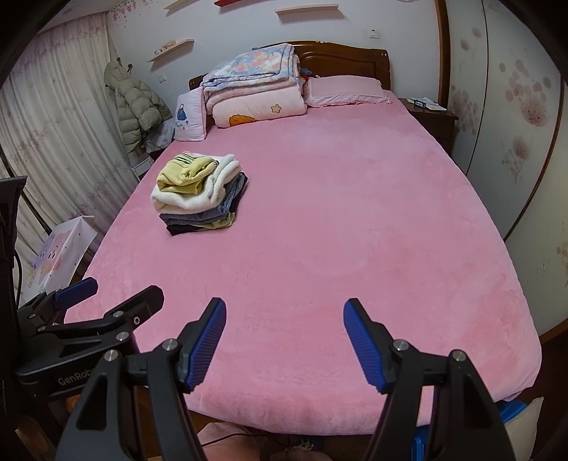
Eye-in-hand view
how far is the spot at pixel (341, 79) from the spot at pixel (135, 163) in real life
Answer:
2.13 meters.
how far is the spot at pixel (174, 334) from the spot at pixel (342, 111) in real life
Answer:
1.46 meters.
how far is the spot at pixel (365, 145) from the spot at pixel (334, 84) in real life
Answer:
0.86 meters.
